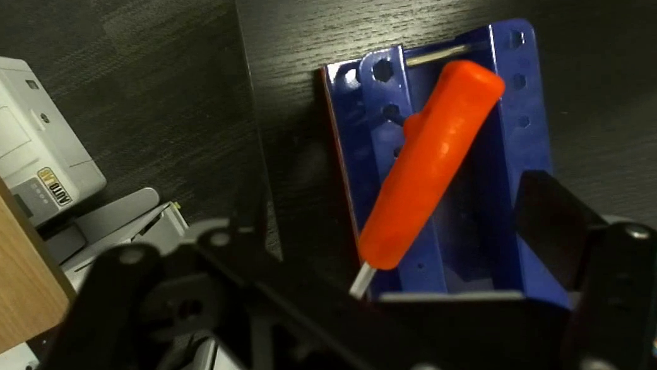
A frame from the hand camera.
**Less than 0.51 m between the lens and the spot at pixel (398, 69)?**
yes

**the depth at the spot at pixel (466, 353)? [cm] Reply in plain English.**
The spot at pixel (466, 353) has a depth from the camera of 8.2 cm.

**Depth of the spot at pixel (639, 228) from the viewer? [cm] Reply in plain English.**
The camera is separated from the spot at pixel (639, 228) by 12.0 cm.

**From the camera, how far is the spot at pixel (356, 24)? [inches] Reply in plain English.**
The z-distance from the camera to the spot at pixel (356, 24) is 13.6 in.

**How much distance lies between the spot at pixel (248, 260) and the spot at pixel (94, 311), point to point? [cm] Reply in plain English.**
The estimated distance from the spot at pixel (94, 311) to the spot at pixel (248, 260) is 3.2 cm.

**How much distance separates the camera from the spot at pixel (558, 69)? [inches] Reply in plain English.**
The distance from the camera to the spot at pixel (558, 69) is 14.4 in.

